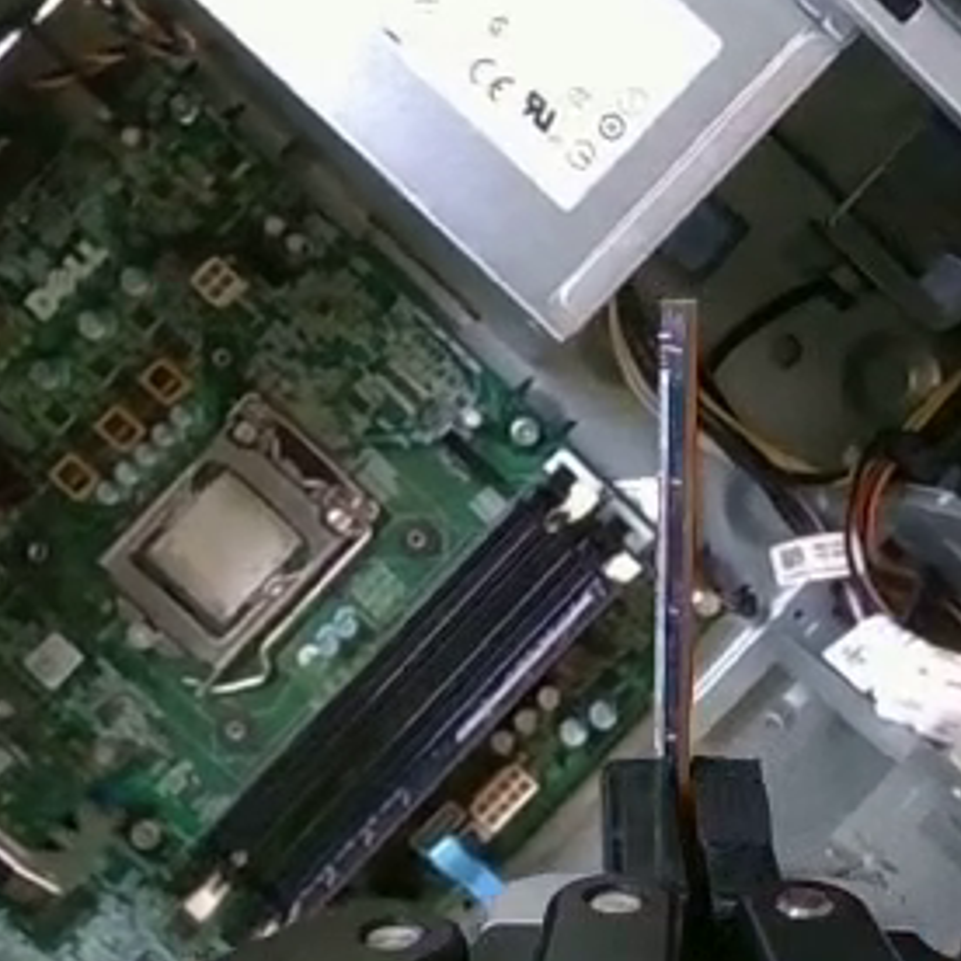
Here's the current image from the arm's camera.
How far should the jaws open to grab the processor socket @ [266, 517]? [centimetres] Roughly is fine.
7 centimetres

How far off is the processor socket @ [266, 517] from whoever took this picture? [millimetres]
386 millimetres

